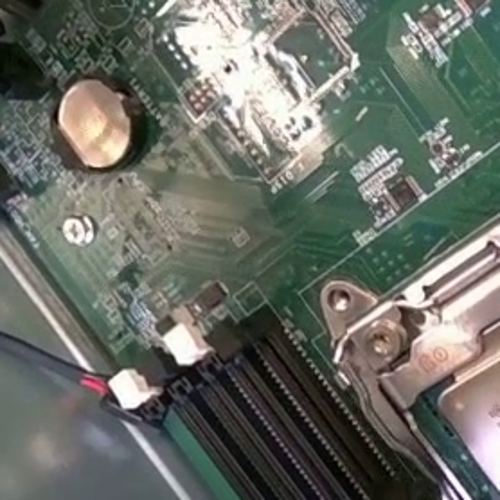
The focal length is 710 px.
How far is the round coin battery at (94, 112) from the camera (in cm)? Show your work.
Actual span: about 2.0 cm
Endpoints: (94, 80), (94, 168)
Span in the image = 168 - 80 = 88 px
Distance = focal length * actual span / span in the image = 710 * 2.0 / 88 = 16.1 cm
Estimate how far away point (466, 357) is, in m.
0.150
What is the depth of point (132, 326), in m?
0.184
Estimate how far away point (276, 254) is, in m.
0.165
